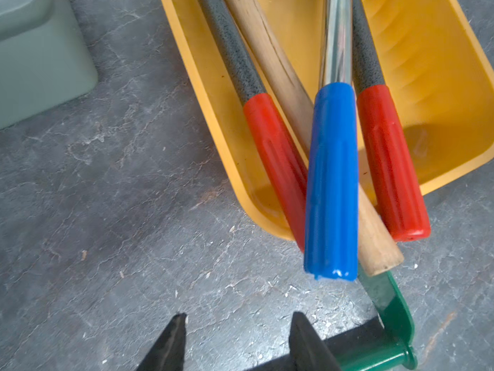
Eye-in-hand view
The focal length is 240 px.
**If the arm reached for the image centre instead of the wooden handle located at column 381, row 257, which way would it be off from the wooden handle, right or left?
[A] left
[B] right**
[A] left

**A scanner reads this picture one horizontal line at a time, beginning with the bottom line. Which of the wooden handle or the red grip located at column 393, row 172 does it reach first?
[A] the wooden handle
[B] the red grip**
[A] the wooden handle

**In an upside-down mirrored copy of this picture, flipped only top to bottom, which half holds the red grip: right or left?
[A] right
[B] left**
[A] right

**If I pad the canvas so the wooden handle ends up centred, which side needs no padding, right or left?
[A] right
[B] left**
[B] left

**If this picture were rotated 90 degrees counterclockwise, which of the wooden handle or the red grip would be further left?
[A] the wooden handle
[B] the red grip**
[B] the red grip

